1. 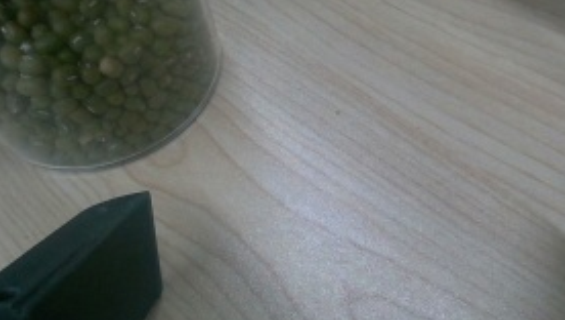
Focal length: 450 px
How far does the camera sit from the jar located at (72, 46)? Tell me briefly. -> The depth of the jar located at (72, 46) is 0.085 m.
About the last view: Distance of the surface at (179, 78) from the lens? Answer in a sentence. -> The distance from the camera to the surface at (179, 78) is 0.103 m.
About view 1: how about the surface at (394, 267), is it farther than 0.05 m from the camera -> yes
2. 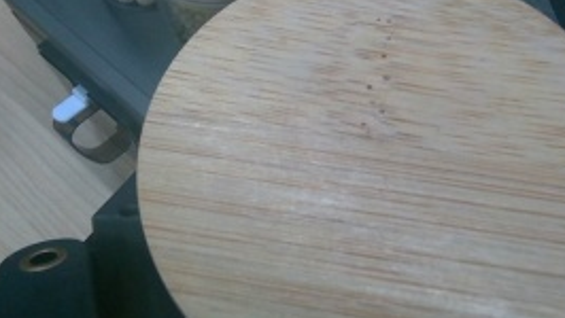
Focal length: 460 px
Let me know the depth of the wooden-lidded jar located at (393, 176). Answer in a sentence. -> The wooden-lidded jar located at (393, 176) is at a depth of 0.051 m.
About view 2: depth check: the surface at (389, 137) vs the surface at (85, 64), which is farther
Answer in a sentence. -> Seen from the camera, of the surface at (389, 137) and the surface at (85, 64) the further one is the surface at (85, 64).
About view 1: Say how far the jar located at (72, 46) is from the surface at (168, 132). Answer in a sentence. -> In the real scene, the jar located at (72, 46) and the surface at (168, 132) are separated by 0.029 m, point to point.
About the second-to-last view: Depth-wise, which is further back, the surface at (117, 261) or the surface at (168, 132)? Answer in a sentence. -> Between the surface at (117, 261) and the surface at (168, 132), the object deeper in the scene is the surface at (168, 132).
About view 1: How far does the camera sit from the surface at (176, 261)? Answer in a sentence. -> The camera is separated from the surface at (176, 261) by 0.096 m.
